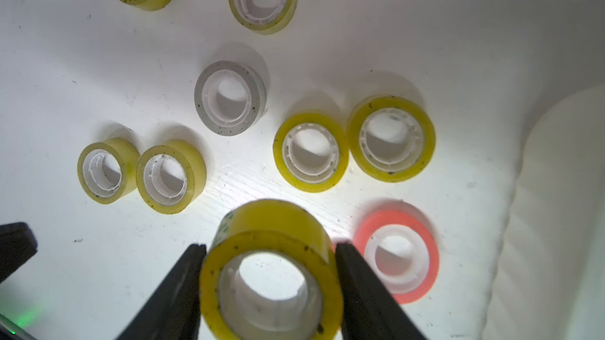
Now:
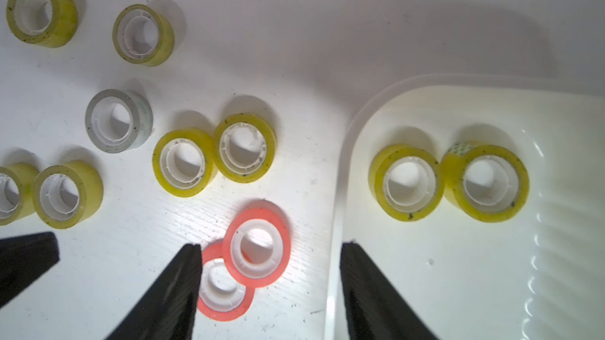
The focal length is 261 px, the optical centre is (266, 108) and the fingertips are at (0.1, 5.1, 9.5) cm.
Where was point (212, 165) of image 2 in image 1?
[348, 158]
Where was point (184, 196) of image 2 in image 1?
[309, 191]
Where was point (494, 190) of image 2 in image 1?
out of view
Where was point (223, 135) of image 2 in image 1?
[365, 122]
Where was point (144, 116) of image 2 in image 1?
[262, 94]
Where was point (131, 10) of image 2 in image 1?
out of view
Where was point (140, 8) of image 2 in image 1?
out of view
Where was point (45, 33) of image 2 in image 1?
out of view
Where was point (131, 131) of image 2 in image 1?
[248, 111]
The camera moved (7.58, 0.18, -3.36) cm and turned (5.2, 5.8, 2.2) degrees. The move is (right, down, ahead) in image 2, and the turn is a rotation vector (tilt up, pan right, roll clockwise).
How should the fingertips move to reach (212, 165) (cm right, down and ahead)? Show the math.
In image 1: (348, 158)
Lens distortion: small
Without the rotation = (348, 158) rotated by (-5.2, -5.8, -2.2) degrees = (323, 179)
Parallax in x = 323 - 212 = 111 px
Pixels from centre = 323 - 266 = 57 px
Depth = (focal length * move right - pixels from centre * move ahead) / parallax = (261 * 7.58 - 57 * (-3.36)) / 111 = (1978.38 - (-191.52)) / 111 = 2169.9 / 111 = 19.5 cm
Right of the camera ≈ -4.1 cm
Down from the camera ≈ 4.0 cm
Offset = (right, down, depth) - fingertips = (-4.1, 4.0, 19.5) - (0.1, 5.1, 9.5) = (-4.2, -1.1, 10.0) cm
Would the fingertips close on that exact spot? no
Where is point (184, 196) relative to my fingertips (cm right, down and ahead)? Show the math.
In image 1: (309, 191)
Lens distortion: small
Without the rotation = (309, 191) rotated by (-5.2, -5.8, -2.2) degrees = (287, 215)
Parallax in x = 287 - 184 = 103 px
Pixels from centre = 287 - 266 = 21 px
Depth = (focal length * move right - pixels from centre * move ahead) / parallax = (261 * 7.58 - 21 * (-3.36)) / 103 = (1978.38 - (-70.56)) / 103 = 2048.94 / 103 = 19.9 cm
Right of the camera ≈ -6.2 cm
Down from the camera ≈ 6.3 cm
Offset = (right, down, depth) - fingertips = (-6.2, 6.3, 19.9) - (0.1, 5.1, 9.5) = (-6.3, 1.2, 10.4) cm
Would the fingertips close on that exact spot? no
